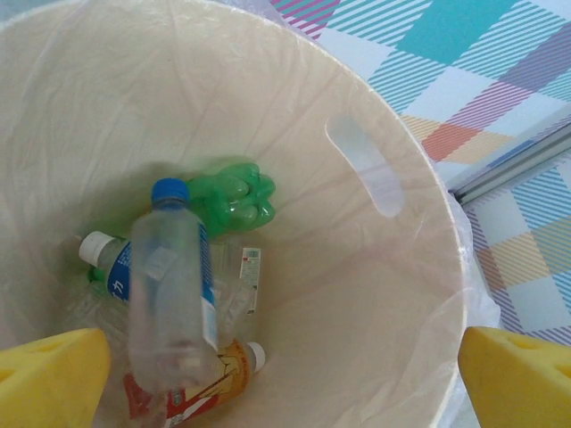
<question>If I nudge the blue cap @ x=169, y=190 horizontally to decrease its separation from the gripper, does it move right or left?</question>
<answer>right</answer>
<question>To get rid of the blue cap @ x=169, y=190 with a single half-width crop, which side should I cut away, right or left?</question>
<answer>left</answer>
